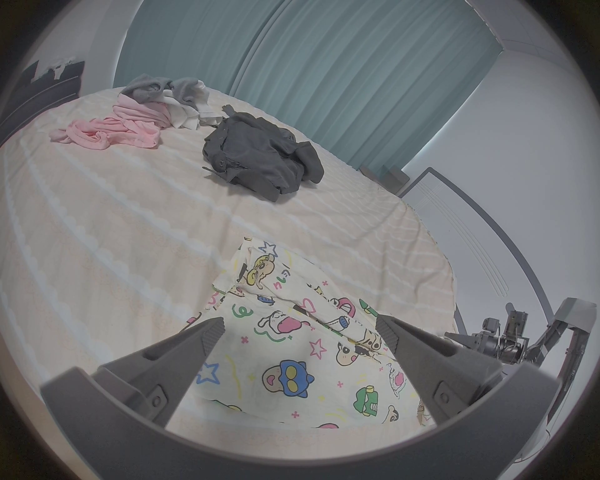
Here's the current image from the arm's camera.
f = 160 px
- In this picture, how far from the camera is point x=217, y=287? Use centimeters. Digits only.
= 16.6
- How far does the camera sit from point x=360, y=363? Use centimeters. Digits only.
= 17.8
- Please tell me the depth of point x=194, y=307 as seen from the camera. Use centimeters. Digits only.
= 14.0
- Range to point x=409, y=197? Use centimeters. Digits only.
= 119.4
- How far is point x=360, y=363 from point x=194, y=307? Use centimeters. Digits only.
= 21.8
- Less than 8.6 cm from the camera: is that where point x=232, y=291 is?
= no
